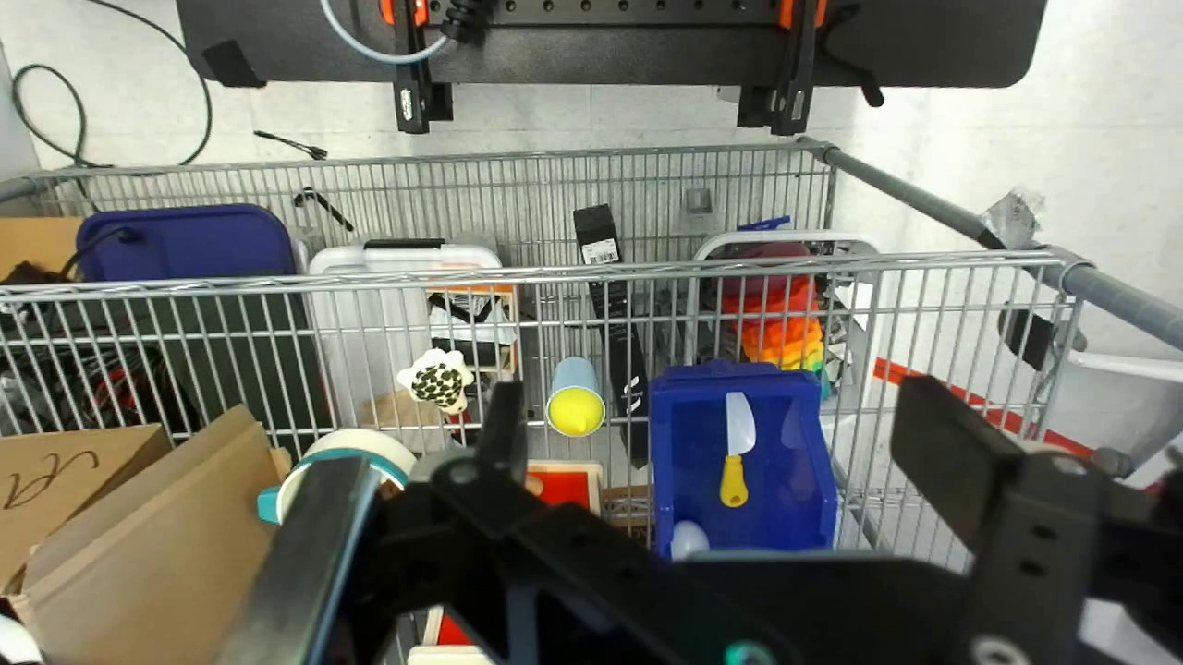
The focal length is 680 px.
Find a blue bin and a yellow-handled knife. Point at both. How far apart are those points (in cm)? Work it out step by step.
Blue bin: pixel (786, 518), depth ≈ 60.0 cm
Yellow-handled knife: pixel (741, 421), depth ≈ 62.4 cm
Offset across the image ≈ 9.0 cm
Depth offset = 62.4 - 60.0 = 2.4 cm
Distance = √(offset across the image² + depth offset²) = √(9.0² + 2.4²) = 9.3 cm
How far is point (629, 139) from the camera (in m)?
1.221
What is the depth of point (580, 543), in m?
0.090
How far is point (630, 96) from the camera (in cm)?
119.4
